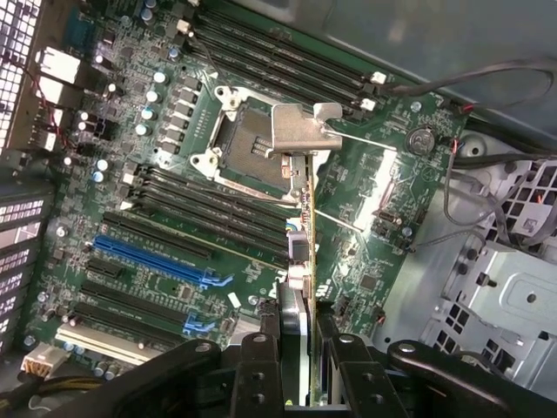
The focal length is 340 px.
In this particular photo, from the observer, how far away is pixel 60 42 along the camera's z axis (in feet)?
0.788

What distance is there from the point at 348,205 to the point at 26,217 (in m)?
0.242

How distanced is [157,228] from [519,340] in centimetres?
27.3

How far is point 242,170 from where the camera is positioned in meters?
0.270

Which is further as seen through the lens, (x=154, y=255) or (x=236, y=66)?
(x=154, y=255)

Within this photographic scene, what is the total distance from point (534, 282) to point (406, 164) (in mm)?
120

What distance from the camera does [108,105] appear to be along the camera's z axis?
262 millimetres

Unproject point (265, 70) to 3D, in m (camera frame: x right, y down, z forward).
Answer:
(-0.009, -0.108, 0.260)

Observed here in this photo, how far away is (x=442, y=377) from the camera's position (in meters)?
0.089

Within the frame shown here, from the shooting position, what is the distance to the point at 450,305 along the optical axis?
30.8cm

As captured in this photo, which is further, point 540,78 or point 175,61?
point 175,61

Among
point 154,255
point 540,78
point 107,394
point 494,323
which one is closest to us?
point 107,394

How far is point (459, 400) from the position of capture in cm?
8.4

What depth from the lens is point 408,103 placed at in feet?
0.885

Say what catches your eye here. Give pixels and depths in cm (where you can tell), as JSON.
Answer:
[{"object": "processor socket", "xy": [248, 144], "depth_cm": 26.7}, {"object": "gpu", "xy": [310, 234]}]

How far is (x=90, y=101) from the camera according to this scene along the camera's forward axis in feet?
0.853

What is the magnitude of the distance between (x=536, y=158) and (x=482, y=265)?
13.0 centimetres

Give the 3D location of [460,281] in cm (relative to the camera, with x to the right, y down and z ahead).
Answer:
(16.5, 6.2, 30.7)
